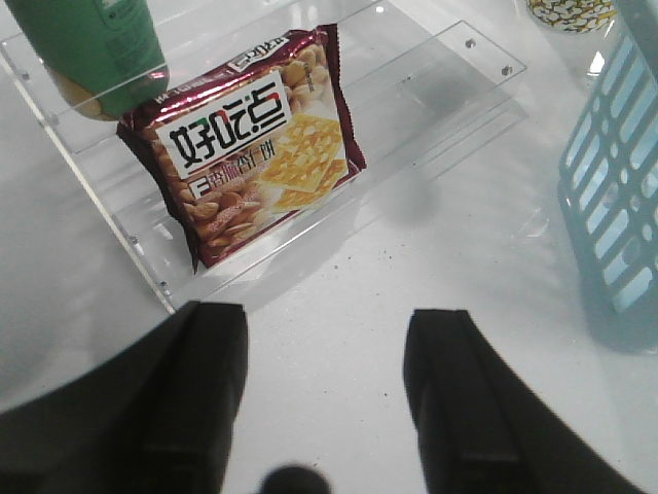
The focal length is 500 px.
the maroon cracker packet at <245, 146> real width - 135 mm.
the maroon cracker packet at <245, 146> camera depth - 309 mm.
